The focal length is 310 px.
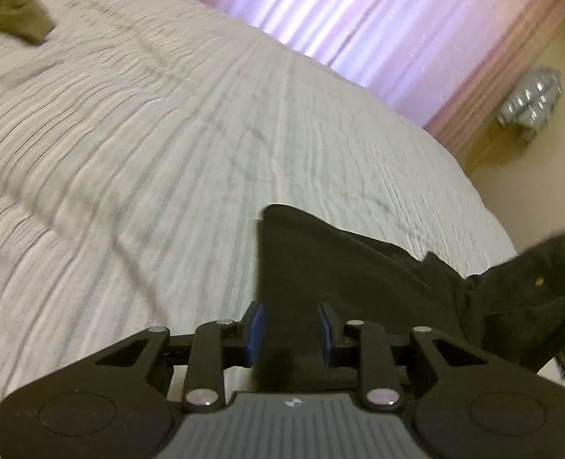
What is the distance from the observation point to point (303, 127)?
52.3 cm

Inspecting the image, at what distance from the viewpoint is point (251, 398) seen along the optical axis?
6.0cm

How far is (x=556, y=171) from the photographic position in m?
1.22

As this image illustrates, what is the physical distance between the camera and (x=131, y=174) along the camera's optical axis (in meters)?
0.23

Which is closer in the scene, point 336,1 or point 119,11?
point 119,11

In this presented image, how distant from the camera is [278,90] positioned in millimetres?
593

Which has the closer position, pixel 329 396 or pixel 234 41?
pixel 329 396

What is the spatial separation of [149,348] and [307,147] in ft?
1.41

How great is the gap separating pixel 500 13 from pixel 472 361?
2039mm

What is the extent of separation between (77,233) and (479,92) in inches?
76.70

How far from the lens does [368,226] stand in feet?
1.33

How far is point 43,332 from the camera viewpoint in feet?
0.40

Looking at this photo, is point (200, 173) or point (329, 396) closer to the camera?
point (329, 396)

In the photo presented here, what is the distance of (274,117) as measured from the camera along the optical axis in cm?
48.3

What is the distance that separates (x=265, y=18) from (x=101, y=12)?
1007mm

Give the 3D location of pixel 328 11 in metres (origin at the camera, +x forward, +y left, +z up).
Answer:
(1.216, -0.210, 1.053)

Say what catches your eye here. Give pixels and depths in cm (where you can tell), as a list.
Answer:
- dark garment (365, 284)
- bed (142, 168): 24.3 cm

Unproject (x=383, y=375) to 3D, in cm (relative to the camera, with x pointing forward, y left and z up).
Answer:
(6.7, -2.4, -3.5)
